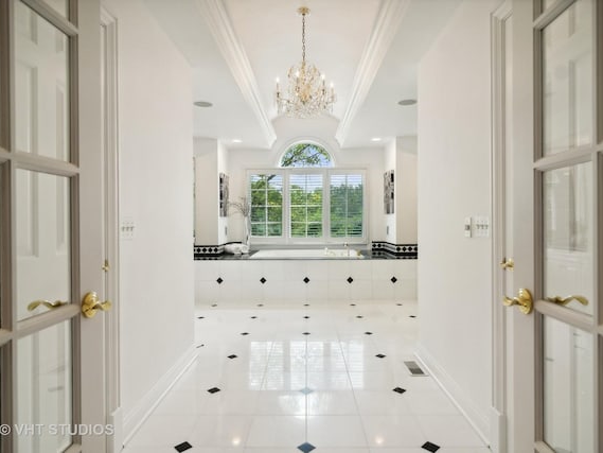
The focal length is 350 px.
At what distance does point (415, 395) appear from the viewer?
2452 mm

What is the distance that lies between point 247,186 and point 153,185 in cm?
457

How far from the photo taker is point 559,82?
0.99m

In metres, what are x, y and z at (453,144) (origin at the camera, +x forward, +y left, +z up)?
(2.40, -1.05, 0.57)

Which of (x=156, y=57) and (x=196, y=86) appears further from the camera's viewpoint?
(x=196, y=86)

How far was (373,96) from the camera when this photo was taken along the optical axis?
392 cm

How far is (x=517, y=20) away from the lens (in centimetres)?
112

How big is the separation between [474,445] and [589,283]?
1476mm

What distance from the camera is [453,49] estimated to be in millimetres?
2377

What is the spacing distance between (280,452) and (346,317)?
2667 mm

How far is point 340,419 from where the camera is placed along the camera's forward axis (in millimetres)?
2146

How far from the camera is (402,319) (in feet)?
14.1

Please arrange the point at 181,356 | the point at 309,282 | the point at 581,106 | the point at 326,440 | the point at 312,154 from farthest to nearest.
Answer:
the point at 312,154
the point at 309,282
the point at 181,356
the point at 326,440
the point at 581,106

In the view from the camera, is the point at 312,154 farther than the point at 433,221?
Yes

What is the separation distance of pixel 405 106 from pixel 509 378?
3366 mm

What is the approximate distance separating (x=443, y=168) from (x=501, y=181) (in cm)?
77

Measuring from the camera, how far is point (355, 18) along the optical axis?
3.20 m

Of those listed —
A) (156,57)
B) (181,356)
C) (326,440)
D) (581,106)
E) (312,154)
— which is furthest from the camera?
(312,154)

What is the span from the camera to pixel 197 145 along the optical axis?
5.92 metres

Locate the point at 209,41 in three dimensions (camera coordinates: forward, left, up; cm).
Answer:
(269, 71, 143)

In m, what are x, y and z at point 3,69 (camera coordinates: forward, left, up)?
(0.79, 0.68, 0.36)

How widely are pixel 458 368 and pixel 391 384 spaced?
528 mm

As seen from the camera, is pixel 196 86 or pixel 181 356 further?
pixel 196 86
